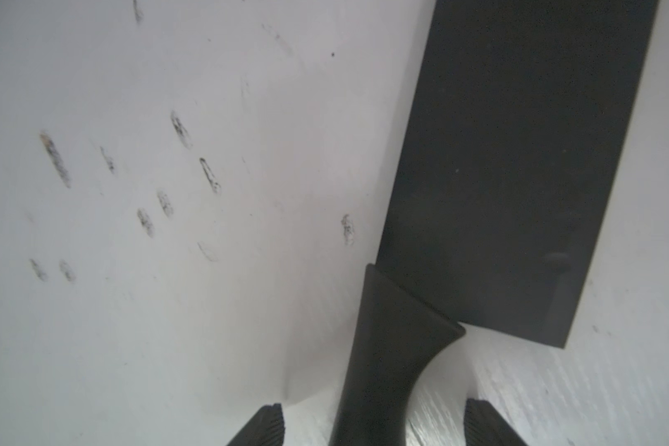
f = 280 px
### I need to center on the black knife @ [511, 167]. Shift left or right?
Right

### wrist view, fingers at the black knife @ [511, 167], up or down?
Up

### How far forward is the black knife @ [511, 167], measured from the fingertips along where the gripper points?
3.1 centimeters

